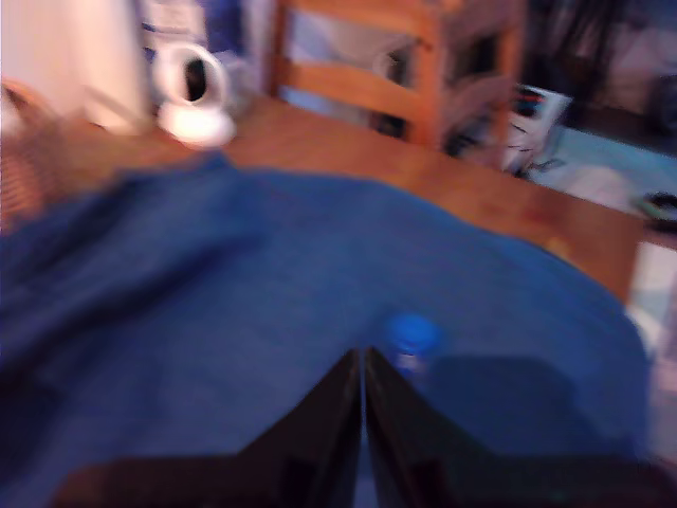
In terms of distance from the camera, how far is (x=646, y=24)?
249.2 centimetres

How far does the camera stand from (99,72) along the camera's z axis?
60.8cm

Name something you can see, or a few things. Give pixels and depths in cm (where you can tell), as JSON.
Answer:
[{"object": "dark blue coffee capsule", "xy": [410, 337], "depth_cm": 34.2}, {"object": "wooden chair", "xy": [413, 62]}]

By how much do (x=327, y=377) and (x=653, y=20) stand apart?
3.124 meters

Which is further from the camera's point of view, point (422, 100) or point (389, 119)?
point (389, 119)

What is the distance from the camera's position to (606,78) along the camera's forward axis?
2.708 m

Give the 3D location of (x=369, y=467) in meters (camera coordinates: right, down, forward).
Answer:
(0.018, 0.131, 0.301)

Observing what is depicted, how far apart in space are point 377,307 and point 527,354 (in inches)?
4.83

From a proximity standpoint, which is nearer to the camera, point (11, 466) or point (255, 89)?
point (11, 466)

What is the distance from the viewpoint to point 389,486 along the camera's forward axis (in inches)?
3.42

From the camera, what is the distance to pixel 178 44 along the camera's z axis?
60.2cm

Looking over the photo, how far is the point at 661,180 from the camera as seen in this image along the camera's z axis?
6.933 ft

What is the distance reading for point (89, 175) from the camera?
0.555 m

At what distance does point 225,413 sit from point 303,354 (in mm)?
71

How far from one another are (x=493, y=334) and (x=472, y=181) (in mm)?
286

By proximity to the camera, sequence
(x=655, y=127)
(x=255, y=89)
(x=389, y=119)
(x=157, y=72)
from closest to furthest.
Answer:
(x=157, y=72) < (x=389, y=119) < (x=255, y=89) < (x=655, y=127)

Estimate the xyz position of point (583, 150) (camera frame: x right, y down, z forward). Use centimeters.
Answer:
(115.8, -51.6, 230.2)

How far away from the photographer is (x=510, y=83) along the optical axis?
0.902m
